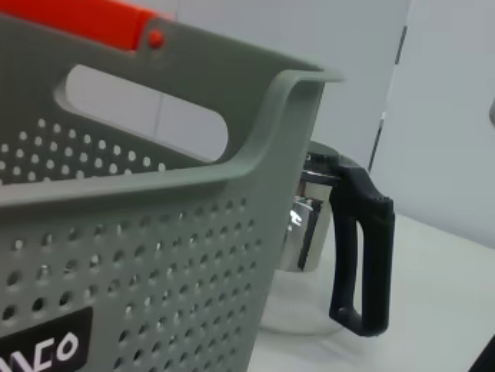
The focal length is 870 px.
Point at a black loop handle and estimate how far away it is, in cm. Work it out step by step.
Pixel: (355, 199)
Edge pixels: (361, 168), (361, 335)
Apparent size = 335 - 168 = 167 px
Physical size: about 11.0 cm
Depth = focal length * physical size / apparent size = 870 * 11.0 / 167 = 57.3 cm
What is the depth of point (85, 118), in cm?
46.9
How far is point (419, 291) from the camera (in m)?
0.74
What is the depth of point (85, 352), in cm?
28.3
